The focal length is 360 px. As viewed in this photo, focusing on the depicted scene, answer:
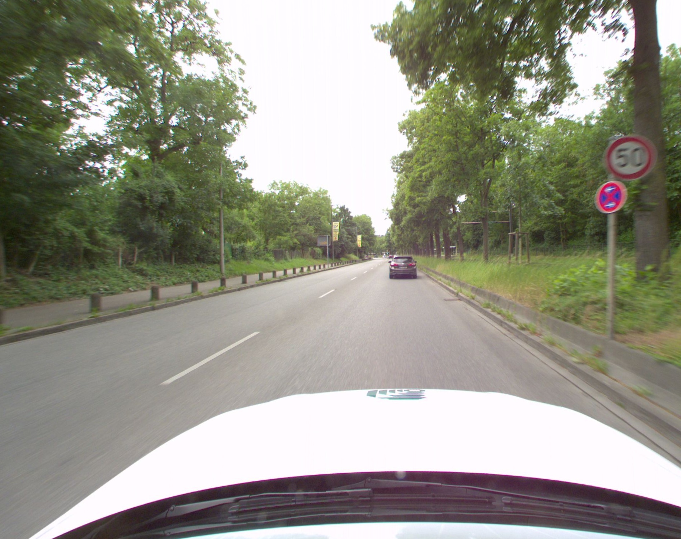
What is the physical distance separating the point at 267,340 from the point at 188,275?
1785cm

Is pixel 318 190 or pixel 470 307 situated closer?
pixel 470 307

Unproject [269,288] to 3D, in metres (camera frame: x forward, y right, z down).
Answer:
(18.46, -3.35, 0.93)

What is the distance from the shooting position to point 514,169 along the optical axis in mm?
13332

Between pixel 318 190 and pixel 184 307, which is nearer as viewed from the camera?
pixel 184 307

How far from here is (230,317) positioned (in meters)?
9.58

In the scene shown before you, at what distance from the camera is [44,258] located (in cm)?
1578

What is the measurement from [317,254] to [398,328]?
53.7m

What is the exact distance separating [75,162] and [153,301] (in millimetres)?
5493

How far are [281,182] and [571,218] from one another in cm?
5316

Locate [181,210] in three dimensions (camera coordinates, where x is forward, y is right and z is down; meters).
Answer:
(24.40, -9.87, -3.72)

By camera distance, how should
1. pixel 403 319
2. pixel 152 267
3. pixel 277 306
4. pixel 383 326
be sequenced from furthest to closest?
1. pixel 152 267
2. pixel 277 306
3. pixel 403 319
4. pixel 383 326

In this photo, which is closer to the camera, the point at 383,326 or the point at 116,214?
the point at 383,326

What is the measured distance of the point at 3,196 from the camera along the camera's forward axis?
14.3 m

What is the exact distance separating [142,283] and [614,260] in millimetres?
19313

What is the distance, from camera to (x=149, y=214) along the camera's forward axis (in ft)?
71.8

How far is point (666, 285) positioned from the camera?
527 centimetres

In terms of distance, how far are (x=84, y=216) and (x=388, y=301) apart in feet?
51.0

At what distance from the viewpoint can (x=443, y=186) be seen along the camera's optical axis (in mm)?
23379

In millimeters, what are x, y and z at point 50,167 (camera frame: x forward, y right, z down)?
(13698, -9713, -3477)

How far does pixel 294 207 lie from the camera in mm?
70812

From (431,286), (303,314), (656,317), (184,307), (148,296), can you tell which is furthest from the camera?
(431,286)

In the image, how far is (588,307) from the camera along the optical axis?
5.55m
